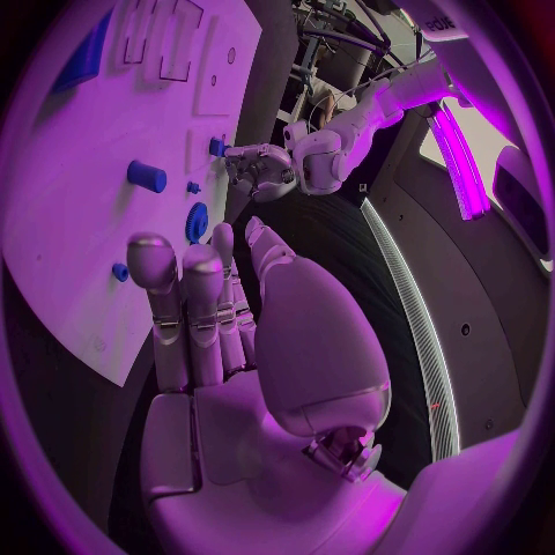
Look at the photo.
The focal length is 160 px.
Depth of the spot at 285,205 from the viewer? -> 1.52 metres
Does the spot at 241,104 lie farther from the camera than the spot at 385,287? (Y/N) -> N
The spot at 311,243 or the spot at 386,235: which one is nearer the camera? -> The spot at 311,243
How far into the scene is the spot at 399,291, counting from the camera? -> 1.52 metres
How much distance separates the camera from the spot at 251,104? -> 0.29 metres
